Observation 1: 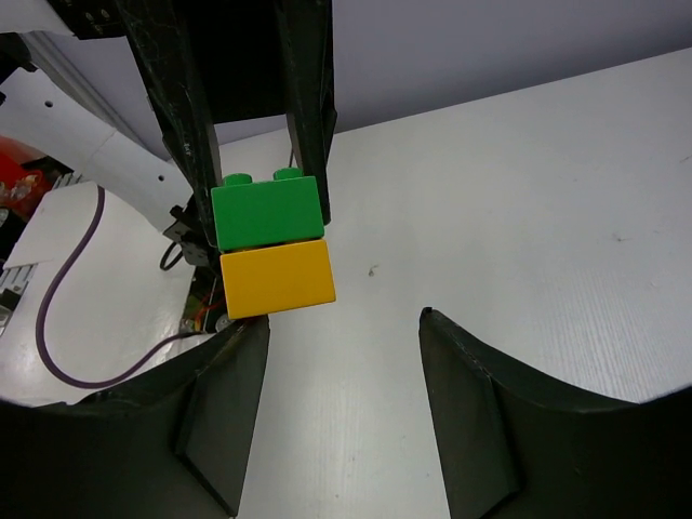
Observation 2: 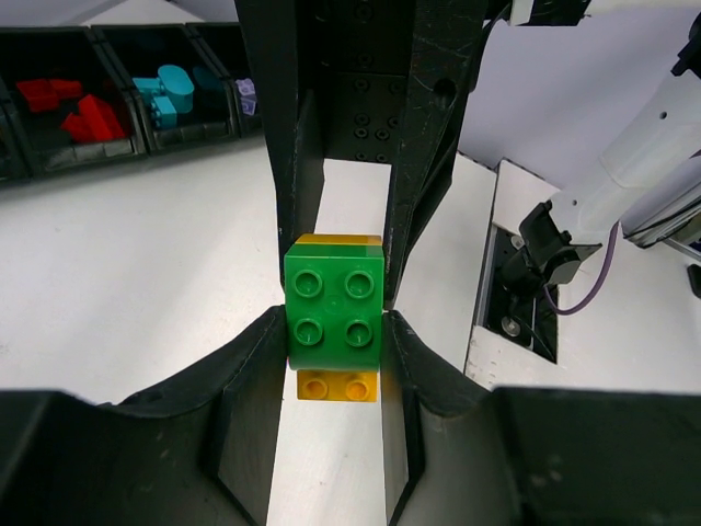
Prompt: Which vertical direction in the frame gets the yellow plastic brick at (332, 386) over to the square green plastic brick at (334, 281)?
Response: up

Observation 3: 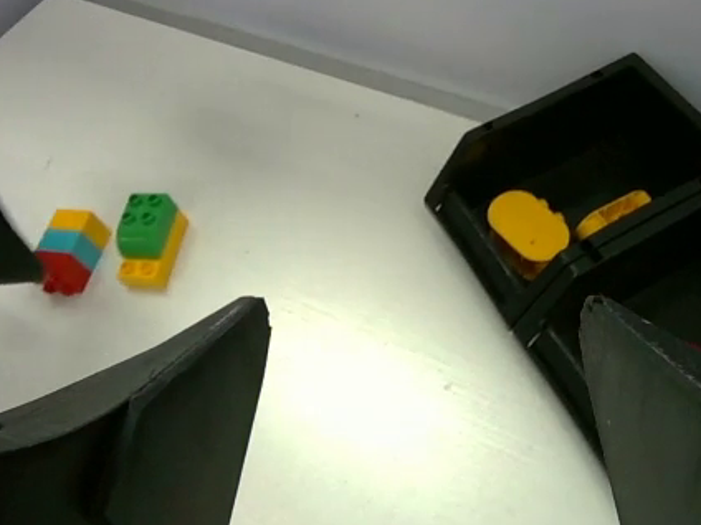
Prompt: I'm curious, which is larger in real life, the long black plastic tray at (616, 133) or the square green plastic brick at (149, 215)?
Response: the long black plastic tray

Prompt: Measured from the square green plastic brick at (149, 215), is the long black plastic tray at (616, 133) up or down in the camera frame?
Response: up

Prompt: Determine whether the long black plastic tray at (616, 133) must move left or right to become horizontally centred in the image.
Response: left

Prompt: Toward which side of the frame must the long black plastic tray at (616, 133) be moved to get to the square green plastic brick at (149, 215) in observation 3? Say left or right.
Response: left

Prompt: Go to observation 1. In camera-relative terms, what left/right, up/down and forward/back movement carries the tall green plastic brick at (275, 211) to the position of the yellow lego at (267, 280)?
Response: left by 0.2 centimeters, down by 2.0 centimeters, back by 0.4 centimeters

